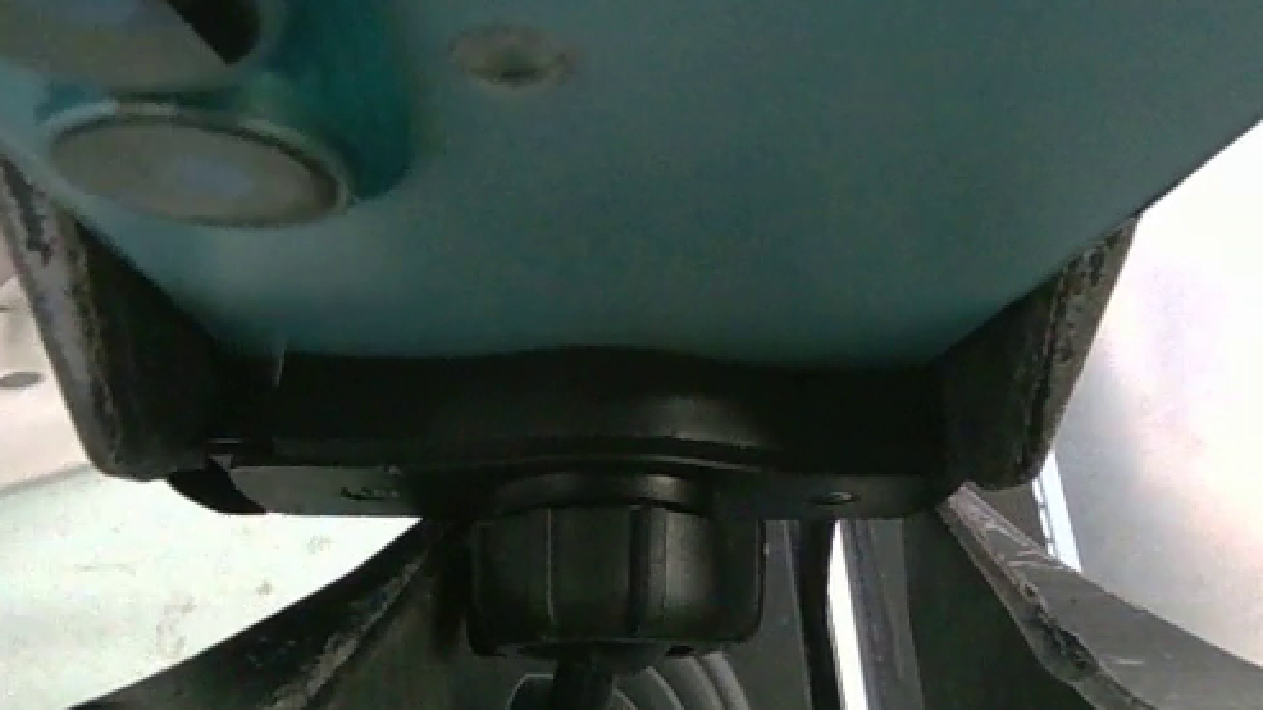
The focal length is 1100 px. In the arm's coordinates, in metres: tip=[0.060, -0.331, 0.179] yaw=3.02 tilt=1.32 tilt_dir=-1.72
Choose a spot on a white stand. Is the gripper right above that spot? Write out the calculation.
White stand: pixel (3, 447)
Spot straight below the gripper: (699, 492)
Gap right in the picture ≈ -0.175 m
Gap up in the picture ≈ 0.058 m
Picture right, in the arm's axes = (cos(yaw), sin(yaw)) = (cos(3.02), sin(3.02)) = (-0.993, 0.121)
Picture up, in the arm's axes = (-sin(yaw), cos(yaw)) = (-0.121, -0.993)
Move = gap right × picture right + gap up × picture up = -0.175 × (-0.993, 0.121) + 0.058 × (-0.121, -0.993) = (0.167, -0.079) m
Target = tip + move = (0.060, -0.331) + (0.167, -0.079) = (0.227, -0.410) m
Length of the move = √(0.167² + (-0.079)²) = 0.185 m
Lined up (within 0.02 m)? 0.185 ≥ 0.02, so no
